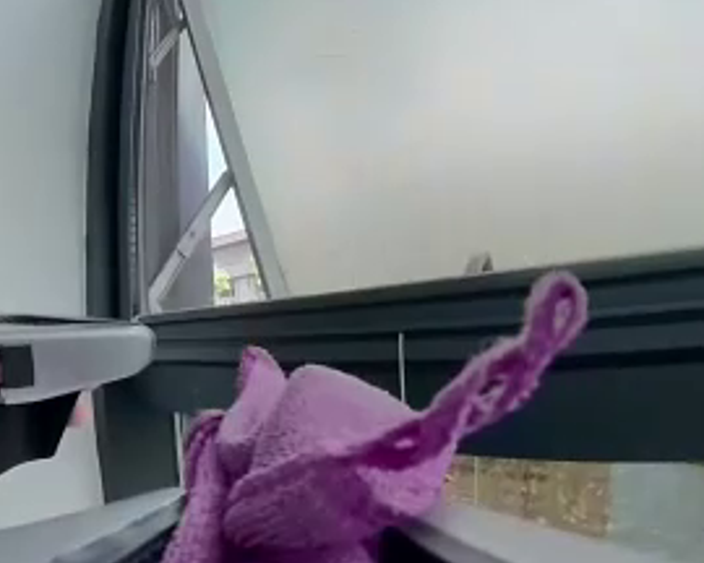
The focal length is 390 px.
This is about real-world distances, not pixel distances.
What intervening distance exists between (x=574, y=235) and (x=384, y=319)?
0.312m

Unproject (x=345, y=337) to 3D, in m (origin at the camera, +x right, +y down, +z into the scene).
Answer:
(-0.005, 0.043, 0.300)

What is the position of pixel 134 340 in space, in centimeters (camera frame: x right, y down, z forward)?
(-10.6, 2.9, 17.2)

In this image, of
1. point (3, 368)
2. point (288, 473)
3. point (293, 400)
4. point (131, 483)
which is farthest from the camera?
point (131, 483)

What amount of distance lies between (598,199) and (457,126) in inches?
7.66

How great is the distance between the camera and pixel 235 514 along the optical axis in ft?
0.235

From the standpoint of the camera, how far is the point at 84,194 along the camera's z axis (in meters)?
0.493

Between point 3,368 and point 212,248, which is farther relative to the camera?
point 212,248

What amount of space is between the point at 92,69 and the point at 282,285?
496 millimetres

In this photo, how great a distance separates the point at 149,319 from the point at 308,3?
0.539 meters

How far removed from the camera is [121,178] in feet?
1.631

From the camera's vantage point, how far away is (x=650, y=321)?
0.202 meters

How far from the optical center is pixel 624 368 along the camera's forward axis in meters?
0.217

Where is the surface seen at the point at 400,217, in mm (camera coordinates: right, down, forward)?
(70, -91, 561)

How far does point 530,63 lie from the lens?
43.9 centimetres

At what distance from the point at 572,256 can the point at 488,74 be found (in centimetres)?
24.7

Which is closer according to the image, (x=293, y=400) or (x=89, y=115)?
(x=293, y=400)

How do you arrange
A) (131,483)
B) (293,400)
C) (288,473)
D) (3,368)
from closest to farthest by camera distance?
(288,473) → (293,400) → (3,368) → (131,483)

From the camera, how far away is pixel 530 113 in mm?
454

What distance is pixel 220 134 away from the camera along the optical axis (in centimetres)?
65.7

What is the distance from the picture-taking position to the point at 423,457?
0.075m

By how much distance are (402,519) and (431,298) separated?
8.03 inches
